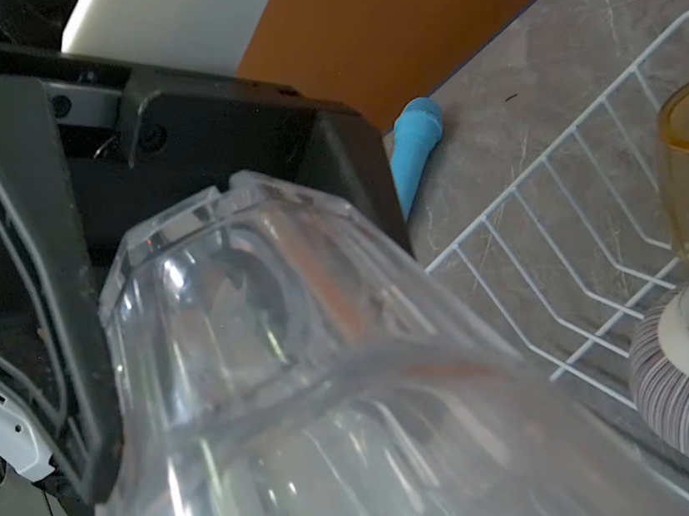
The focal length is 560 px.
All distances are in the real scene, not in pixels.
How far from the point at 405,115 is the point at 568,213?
20.0 centimetres

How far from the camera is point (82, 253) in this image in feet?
0.29

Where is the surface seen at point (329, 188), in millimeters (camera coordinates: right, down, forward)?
(-5, -17, 153)

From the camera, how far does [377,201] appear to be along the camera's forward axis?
0.480ft

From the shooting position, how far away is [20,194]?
0.09 m

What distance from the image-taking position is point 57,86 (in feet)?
0.39

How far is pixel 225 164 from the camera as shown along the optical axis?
15.0cm

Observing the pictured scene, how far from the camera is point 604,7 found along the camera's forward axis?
0.70 m

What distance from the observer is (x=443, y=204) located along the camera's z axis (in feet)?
2.05

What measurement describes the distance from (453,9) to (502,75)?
143 mm

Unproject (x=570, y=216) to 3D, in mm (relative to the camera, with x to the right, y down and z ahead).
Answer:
(171, -31, 543)

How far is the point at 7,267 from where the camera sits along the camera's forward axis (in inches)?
4.34

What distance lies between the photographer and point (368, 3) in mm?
747

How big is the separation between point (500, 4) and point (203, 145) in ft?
2.54

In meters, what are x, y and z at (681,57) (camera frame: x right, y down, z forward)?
(0.269, -0.160, 0.602)
